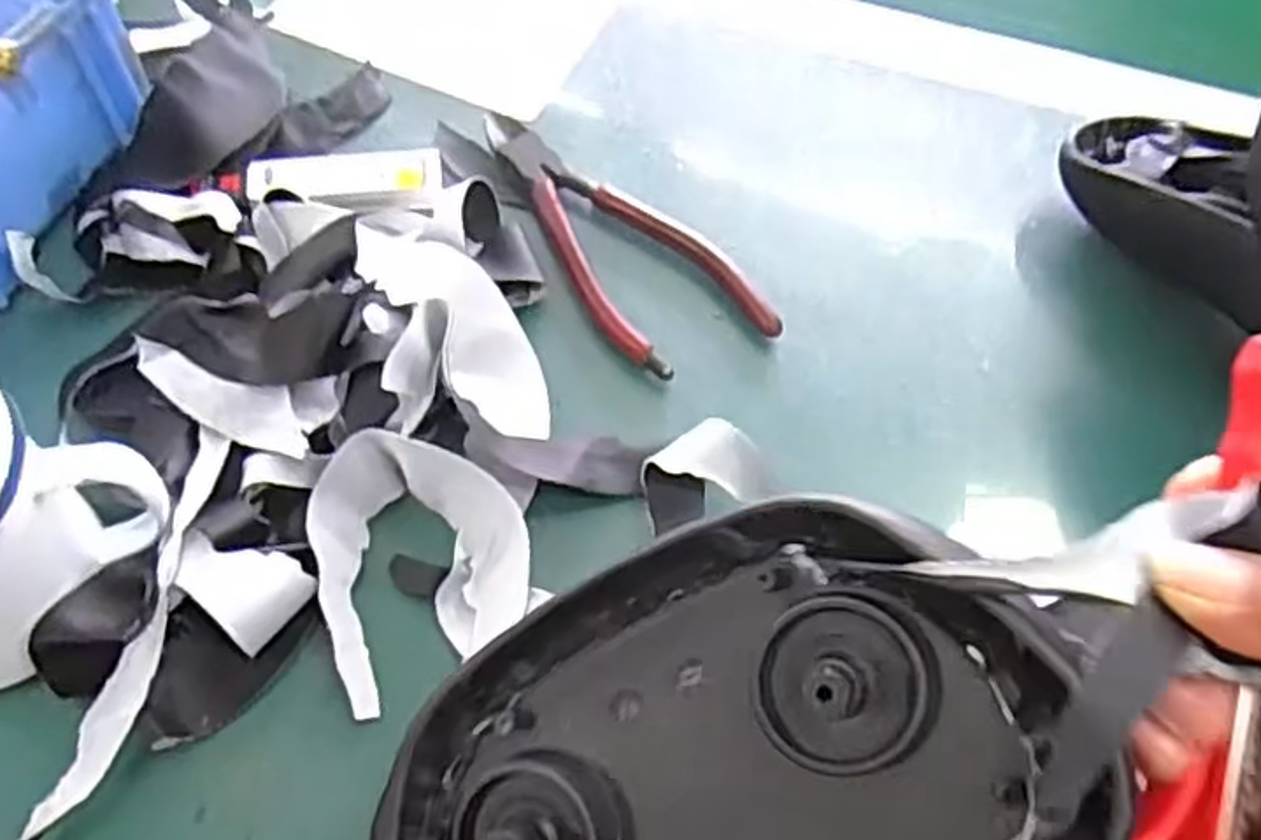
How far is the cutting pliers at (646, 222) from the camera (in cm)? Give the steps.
Opposite edges: (503, 115), (766, 339)
True span across the view ≈ 14.4 cm
Span in pixels = √((766 − 503)² + (339 − 115)²) = 345 px
Focal length ≈ 1040 px
Distance from the camera = focal length × true span / span in pixels = 1040 × 14.4 / 345 = 43.4 cm
